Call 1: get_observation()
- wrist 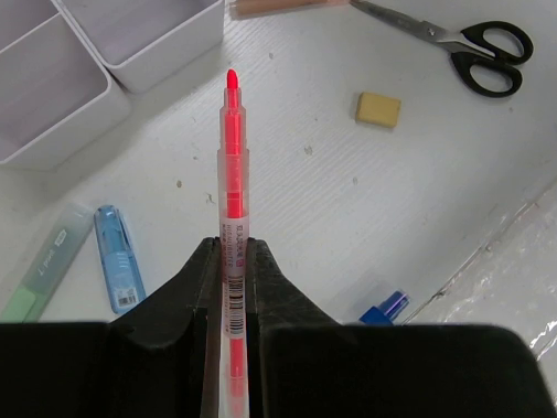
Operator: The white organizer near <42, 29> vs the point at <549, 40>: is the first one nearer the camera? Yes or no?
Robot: yes
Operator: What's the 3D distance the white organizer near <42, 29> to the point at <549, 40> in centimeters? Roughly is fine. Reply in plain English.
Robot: From the white organizer near <42, 29> to the point at <549, 40> it is 40 centimetres.
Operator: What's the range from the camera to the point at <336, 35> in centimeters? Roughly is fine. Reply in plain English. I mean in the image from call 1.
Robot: Relative to the camera, the point at <336, 35> sits at a depth of 36 centimetres.
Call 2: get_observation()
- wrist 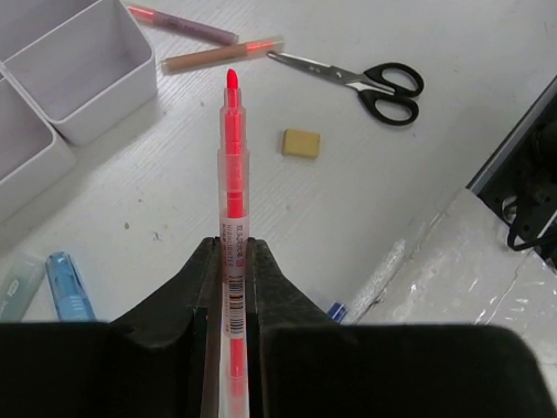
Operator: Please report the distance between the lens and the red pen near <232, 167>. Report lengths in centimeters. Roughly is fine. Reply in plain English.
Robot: The camera sees the red pen near <232, 167> at a depth of 13 centimetres.
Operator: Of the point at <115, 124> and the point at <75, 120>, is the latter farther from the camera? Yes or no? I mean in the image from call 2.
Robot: no
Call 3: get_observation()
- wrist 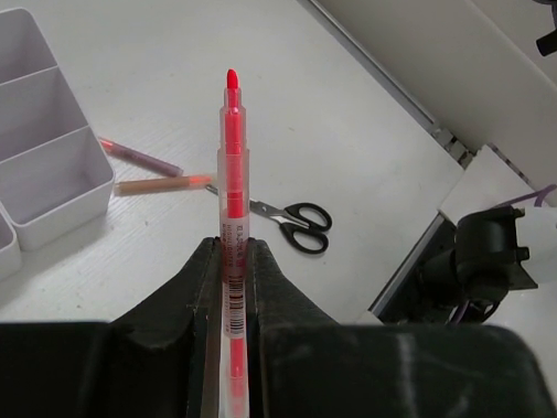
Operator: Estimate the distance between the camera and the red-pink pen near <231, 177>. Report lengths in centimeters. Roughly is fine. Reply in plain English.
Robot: By my estimate, the red-pink pen near <231, 177> is 13 centimetres from the camera.
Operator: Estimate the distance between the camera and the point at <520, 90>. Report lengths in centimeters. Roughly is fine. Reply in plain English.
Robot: Measured from the camera, the point at <520, 90> is 64 centimetres away.
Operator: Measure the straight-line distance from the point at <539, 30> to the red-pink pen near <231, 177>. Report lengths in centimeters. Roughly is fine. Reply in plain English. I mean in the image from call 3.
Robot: The estimated distance from the red-pink pen near <231, 177> to the point at <539, 30> is 62 centimetres.
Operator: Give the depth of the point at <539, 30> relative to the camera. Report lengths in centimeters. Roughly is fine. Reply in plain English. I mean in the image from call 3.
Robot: The distance from the camera to the point at <539, 30> is 58 centimetres.
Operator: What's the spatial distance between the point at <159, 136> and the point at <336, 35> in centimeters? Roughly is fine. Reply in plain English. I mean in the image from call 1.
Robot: Between the point at <159, 136> and the point at <336, 35>, the distance is 17 centimetres.
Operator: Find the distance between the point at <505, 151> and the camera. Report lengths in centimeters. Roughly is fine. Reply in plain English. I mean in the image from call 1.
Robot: The point at <505, 151> appears at a camera distance of 37 centimetres.
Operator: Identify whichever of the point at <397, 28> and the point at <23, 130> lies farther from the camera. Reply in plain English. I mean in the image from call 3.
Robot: Measured from the camera, the farther of the point at <397, 28> and the point at <23, 130> is the point at <397, 28>.
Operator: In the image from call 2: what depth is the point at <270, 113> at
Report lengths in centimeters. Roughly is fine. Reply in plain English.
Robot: Relative to the camera, the point at <270, 113> sits at a depth of 40 centimetres.
